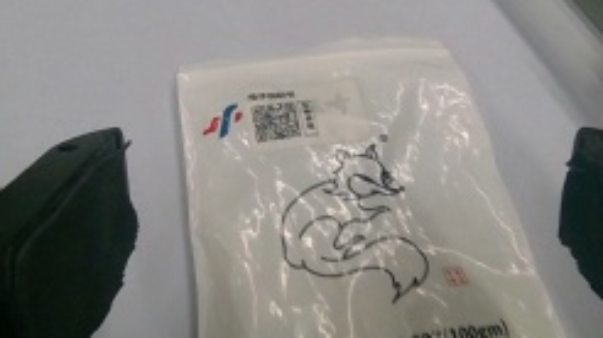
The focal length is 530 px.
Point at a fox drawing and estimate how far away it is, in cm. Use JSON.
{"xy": [344, 238], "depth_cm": 12.7}
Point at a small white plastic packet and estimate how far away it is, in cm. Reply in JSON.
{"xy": [376, 307], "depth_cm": 11.8}
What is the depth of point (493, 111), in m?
0.15
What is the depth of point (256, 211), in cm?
12.9
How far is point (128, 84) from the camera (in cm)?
14.9
